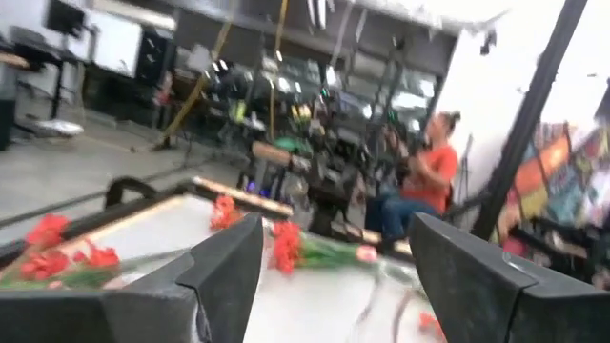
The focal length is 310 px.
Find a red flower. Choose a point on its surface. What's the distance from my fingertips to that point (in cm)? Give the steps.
Where the fingertips would meet: at (336, 228), depth ~ 11.0 cm
Red flower: at (45, 234), depth ~ 37.6 cm
Ahead = object depth - fingertip depth = 37.6 - 11.0 = 26.6 cm
Right of the fingertips ~ -33.4 cm
Down from the fingertips ~ 5.5 cm
Straight-line distance = sqrt(ahead**2 + right**2 + down**2) = sqrt(26.6**2 + (-33.4)**2 + 5.5**2) = 43.1 cm
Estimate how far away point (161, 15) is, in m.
3.890
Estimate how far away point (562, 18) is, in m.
0.659
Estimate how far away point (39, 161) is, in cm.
275.6
